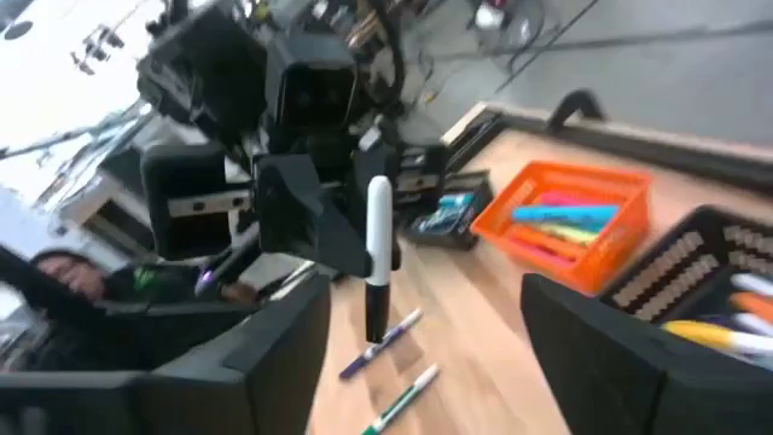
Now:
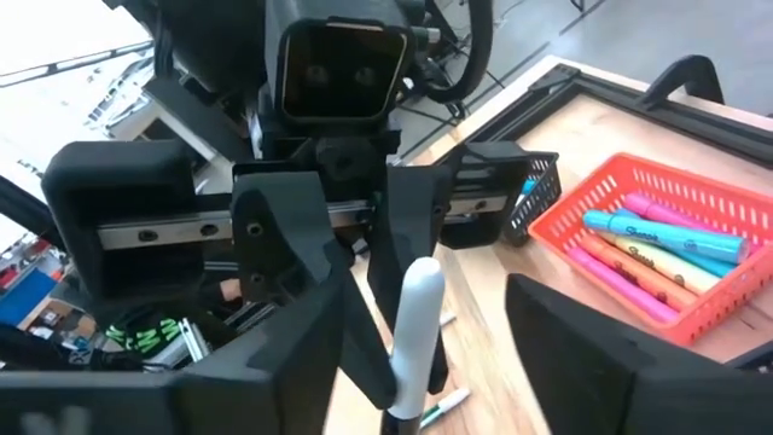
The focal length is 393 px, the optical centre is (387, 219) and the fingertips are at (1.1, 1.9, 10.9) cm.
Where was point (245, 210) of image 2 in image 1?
[265, 181]
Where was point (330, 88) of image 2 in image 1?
[311, 107]
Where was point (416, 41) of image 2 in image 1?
[362, 74]
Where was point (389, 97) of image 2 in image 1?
[348, 113]
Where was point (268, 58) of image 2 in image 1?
[268, 93]
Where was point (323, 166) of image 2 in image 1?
[311, 154]
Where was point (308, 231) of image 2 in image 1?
[307, 189]
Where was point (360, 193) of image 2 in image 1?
[336, 177]
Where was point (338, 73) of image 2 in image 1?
[316, 96]
